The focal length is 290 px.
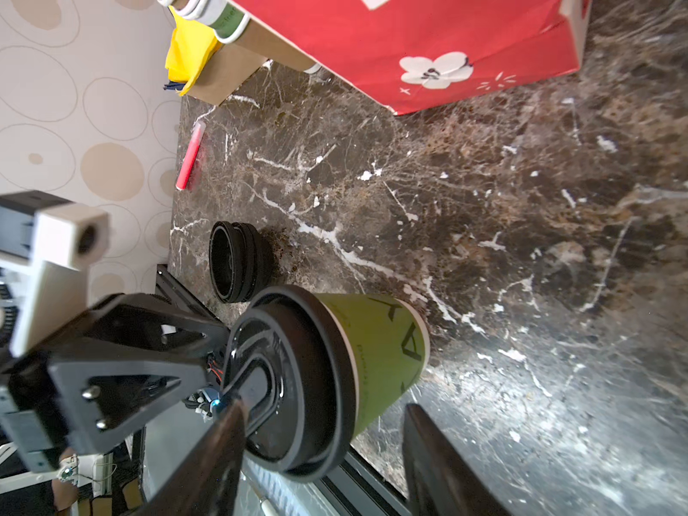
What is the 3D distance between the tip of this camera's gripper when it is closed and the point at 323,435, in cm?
3.7

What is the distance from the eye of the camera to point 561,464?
164mm

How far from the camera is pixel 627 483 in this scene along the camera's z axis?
0.485 ft

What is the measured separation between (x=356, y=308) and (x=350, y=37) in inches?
4.88

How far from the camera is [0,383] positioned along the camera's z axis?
0.452ft

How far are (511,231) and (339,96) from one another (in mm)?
187

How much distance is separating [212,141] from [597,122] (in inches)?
18.44

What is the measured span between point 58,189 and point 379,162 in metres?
0.605

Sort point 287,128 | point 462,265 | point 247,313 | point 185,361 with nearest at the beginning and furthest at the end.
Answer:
point 247,313 < point 185,361 < point 462,265 < point 287,128

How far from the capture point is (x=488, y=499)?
6.3 centimetres

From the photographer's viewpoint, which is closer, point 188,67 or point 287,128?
point 287,128

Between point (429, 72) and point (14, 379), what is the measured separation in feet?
0.877

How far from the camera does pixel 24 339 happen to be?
15.3 cm

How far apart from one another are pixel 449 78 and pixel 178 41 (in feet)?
1.387

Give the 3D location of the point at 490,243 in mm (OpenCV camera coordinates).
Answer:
(90, -8, 187)

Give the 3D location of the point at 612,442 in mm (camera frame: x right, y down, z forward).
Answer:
(129, 84, 151)

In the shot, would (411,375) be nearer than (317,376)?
No

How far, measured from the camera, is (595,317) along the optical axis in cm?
15.5

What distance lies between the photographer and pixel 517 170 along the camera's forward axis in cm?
17.8

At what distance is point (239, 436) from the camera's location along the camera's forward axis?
0.297 ft

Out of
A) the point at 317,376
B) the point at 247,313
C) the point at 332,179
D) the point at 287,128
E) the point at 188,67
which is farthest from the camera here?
the point at 188,67

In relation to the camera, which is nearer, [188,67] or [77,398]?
[77,398]

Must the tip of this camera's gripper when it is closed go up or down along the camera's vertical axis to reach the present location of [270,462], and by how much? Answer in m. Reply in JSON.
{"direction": "down", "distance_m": 0.037}

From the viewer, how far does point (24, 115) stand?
43.7 centimetres

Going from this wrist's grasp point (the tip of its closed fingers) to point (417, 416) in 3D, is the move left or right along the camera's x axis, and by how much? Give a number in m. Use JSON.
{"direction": "right", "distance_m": 0.028}

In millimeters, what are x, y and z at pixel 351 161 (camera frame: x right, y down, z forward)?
(5, -81, 261)

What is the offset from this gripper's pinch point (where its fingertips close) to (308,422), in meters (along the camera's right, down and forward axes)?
(-0.008, 0.014, 0.024)
